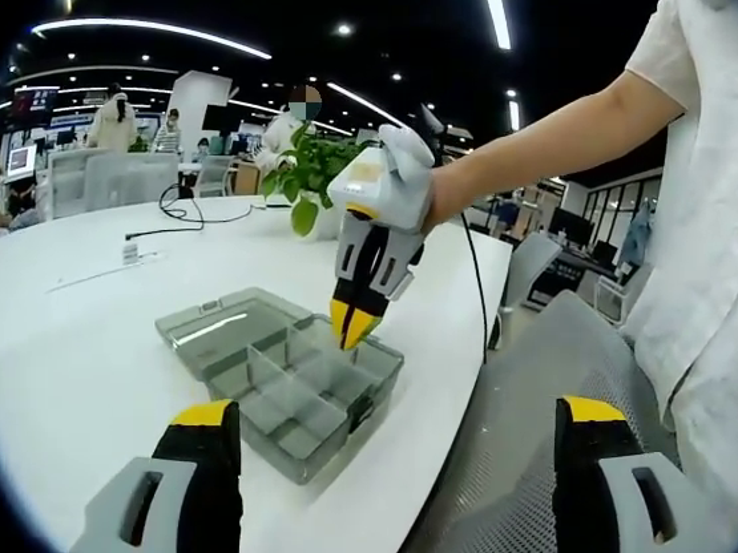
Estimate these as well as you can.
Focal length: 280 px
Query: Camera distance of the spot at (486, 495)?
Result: roughly 5.9 in
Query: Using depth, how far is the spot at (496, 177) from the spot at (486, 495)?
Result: roughly 11.5 in
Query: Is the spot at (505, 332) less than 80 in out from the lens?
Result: yes
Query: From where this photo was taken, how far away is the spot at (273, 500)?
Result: roughly 5.8 in
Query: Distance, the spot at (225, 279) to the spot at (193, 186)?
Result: roughly 108.9 in
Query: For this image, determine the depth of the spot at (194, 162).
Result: roughly 123.8 in
